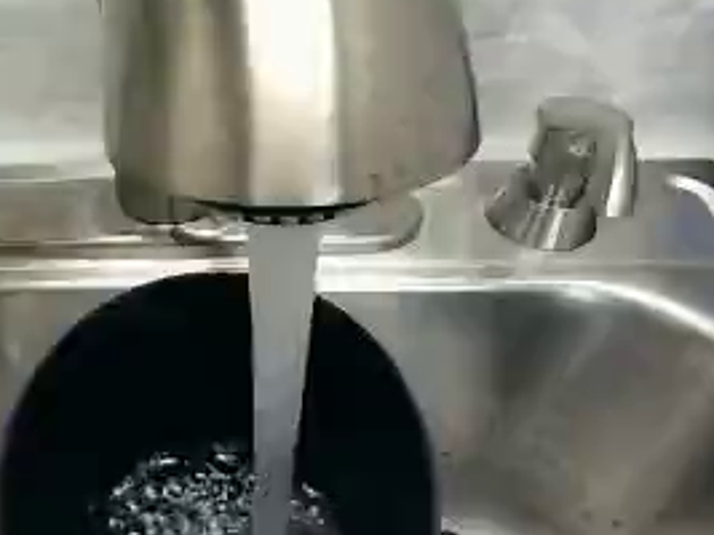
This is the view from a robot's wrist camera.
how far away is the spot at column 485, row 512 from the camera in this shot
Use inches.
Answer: Roughly 16.7 inches
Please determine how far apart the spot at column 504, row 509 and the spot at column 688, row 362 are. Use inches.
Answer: Roughly 5.8 inches
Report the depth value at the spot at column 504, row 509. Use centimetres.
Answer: Roughly 42.1 centimetres
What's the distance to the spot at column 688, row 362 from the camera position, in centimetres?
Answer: Roughly 34.0 centimetres
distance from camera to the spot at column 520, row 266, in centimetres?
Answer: Roughly 34.9 centimetres
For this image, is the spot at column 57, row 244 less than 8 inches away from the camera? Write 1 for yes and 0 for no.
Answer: 0
